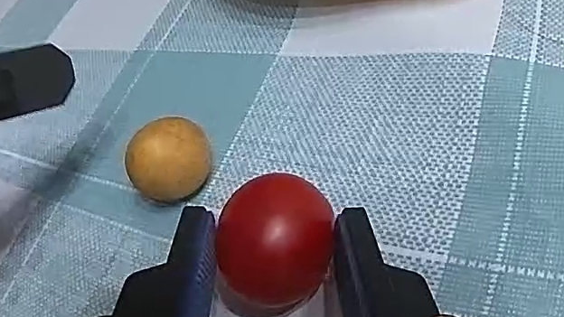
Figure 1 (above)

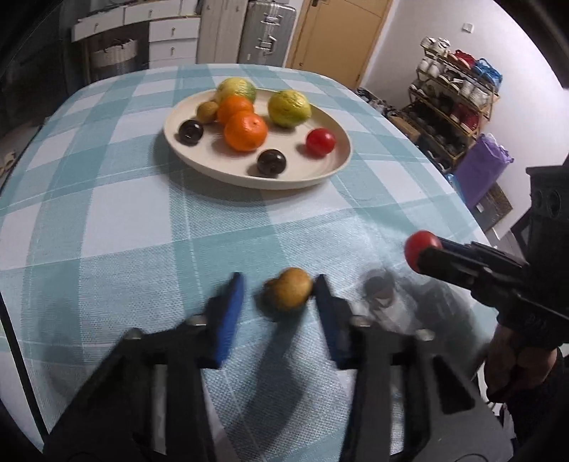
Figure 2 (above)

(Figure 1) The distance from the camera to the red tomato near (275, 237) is 118 mm.
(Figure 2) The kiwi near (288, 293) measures 27 mm across.
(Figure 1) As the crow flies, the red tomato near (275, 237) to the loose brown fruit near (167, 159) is 52 mm.
